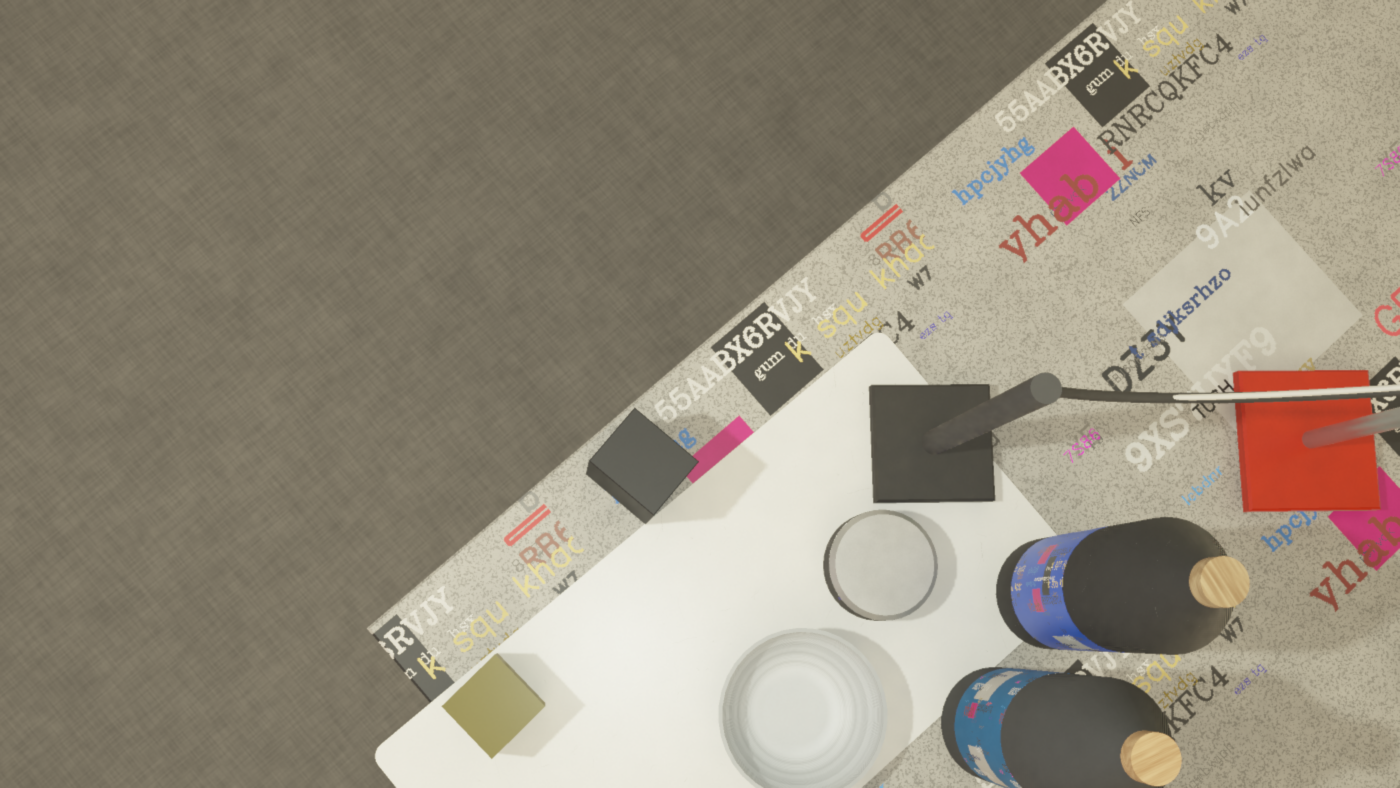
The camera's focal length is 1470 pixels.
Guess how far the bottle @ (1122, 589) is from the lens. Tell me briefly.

In camera coordinates, the bottle @ (1122, 589) has a depth of 0.926 m.

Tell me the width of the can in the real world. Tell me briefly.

The real-world width of the can is close to 0.088 m.

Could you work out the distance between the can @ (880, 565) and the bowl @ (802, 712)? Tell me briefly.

Going straight from the can @ (880, 565) to the bowl @ (802, 712) covers 0.129 m.

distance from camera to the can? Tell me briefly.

In this image, the depth of the can is roughly 1.126 m.

